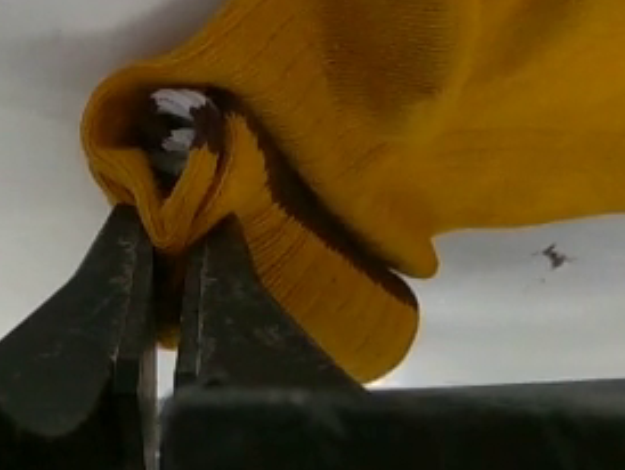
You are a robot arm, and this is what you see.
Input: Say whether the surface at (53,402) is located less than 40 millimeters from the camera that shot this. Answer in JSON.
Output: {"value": false}
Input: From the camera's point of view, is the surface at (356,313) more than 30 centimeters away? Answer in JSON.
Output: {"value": false}
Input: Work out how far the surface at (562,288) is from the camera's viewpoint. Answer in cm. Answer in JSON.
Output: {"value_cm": 25.3}
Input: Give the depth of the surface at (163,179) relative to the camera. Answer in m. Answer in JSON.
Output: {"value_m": 0.146}
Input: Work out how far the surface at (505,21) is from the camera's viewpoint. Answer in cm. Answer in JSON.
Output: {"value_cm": 15.0}
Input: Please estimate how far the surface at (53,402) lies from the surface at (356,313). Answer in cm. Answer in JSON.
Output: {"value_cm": 10.9}
